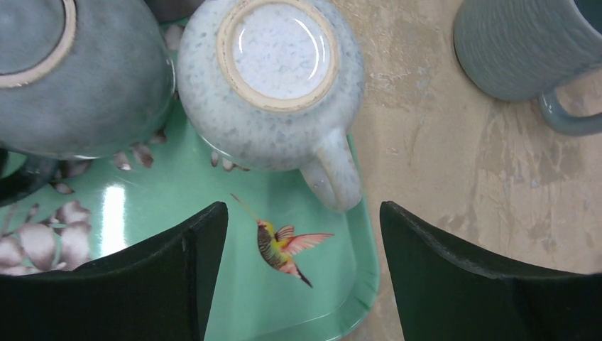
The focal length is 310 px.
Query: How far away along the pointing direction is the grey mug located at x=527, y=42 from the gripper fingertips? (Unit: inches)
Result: 4.1 in
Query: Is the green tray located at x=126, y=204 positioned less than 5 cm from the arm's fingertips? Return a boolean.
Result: False
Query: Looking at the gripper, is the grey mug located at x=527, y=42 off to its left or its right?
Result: Right
